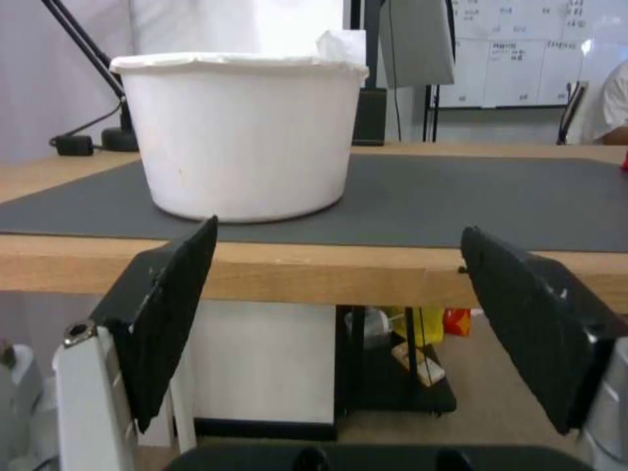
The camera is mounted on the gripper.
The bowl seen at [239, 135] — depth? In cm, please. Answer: 24.7 cm
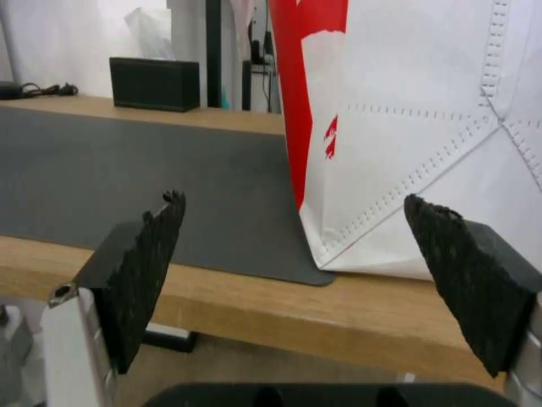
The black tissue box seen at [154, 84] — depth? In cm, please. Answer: 73.5 cm
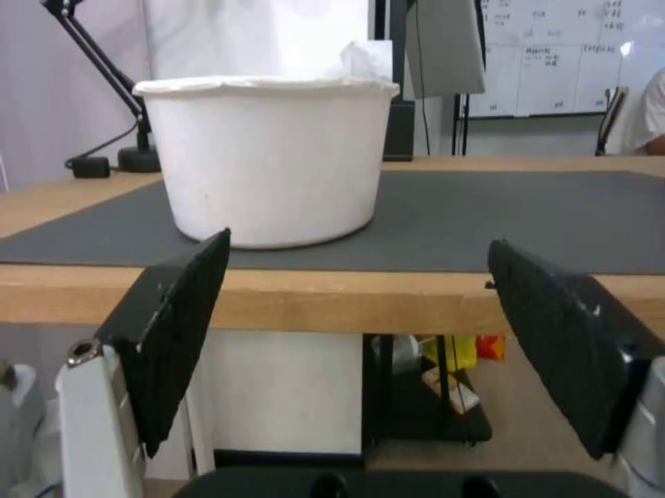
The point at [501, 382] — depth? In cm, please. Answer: 148.3 cm
